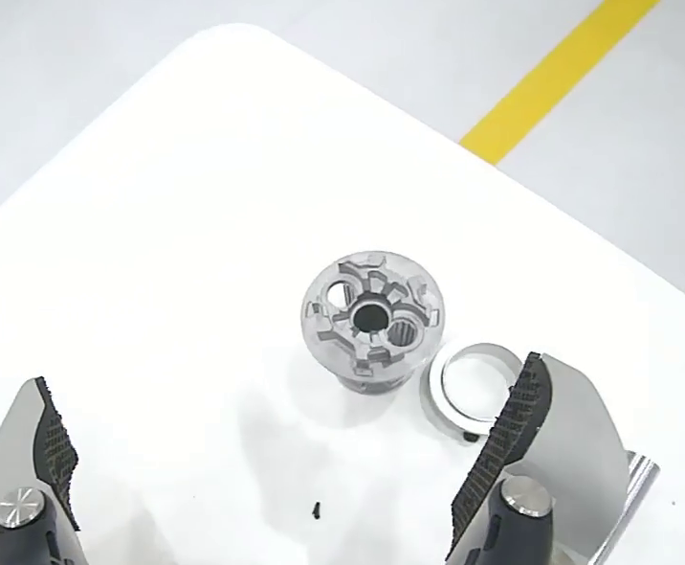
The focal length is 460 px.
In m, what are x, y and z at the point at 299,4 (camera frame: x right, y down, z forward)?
(-0.126, -0.769, 1.345)

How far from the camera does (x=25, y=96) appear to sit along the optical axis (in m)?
1.34

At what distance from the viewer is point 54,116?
1.29 m

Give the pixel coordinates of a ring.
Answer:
(462, 390)

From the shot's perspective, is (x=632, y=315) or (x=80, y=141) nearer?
(x=632, y=315)

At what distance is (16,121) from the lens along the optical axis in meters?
1.30

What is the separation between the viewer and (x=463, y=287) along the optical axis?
254mm

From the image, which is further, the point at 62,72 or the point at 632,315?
the point at 62,72

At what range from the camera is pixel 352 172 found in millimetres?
294

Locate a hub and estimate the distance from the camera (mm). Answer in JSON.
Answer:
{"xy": [374, 321], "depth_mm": 193}

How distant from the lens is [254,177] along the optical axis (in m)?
0.30

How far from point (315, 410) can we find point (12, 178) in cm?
138.2

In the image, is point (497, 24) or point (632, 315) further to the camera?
point (497, 24)

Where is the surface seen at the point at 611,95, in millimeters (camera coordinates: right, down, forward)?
(615, -429, 1143)

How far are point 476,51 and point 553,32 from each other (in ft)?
0.64

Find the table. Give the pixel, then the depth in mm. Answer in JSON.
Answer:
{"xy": [161, 240], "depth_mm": 290}

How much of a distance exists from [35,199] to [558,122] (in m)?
1.11

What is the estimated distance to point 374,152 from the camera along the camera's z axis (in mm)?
298

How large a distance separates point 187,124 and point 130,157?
4.7 centimetres

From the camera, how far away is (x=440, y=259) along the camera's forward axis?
262 mm
